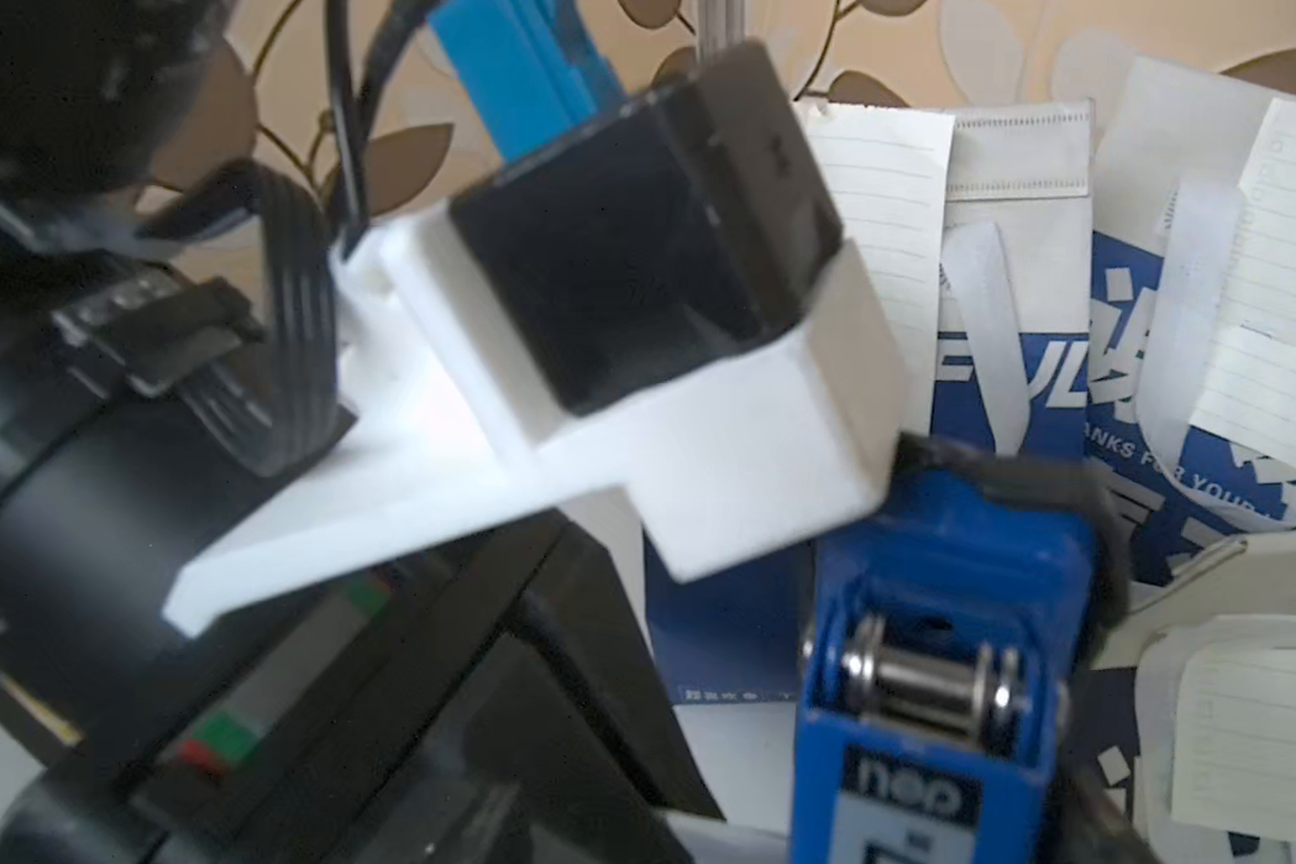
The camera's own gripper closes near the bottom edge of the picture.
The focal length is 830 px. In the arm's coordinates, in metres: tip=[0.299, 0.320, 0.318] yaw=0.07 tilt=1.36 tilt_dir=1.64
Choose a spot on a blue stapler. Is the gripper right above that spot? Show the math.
Blue stapler: pixel (919, 826)
Going straight down, the gripper lands at: (771, 831)
Gap right in the picture ≈ 0.015 m
Gap up in the picture ≈ -0.003 m
Picture right, in the arm's axes = (cos(yaw), sin(yaw)) = (cos(0.07), sin(0.07)) = (0.998, 0.070)
Picture up, in the arm's axes = (-sin(yaw), cos(yaw)) = (-0.070, 0.998)
Move = gap right · picture right + gap up · picture up = 0.015 · (0.998, 0.070) + (-0.003) · (-0.070, 0.998) = (0.015, -0.002) m
Target = tip + move = (0.299, 0.320) + (0.015, -0.002) = (0.314, 0.318) m
Length of the move = √(0.015² + (-0.002)²) = 0.015 m
Lined up (within 0.02 m)? 0.015 < 0.02, so yes
